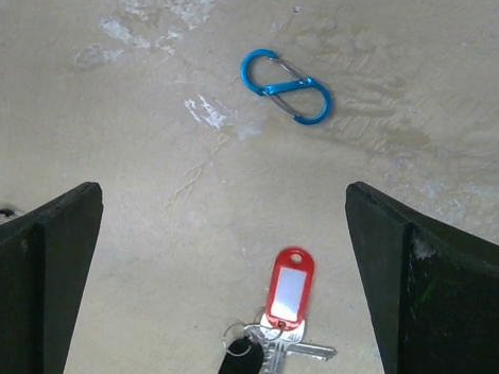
**Question:** Horizontal alignment with the red key tag requires moving which way, left or right?
**Answer:** right

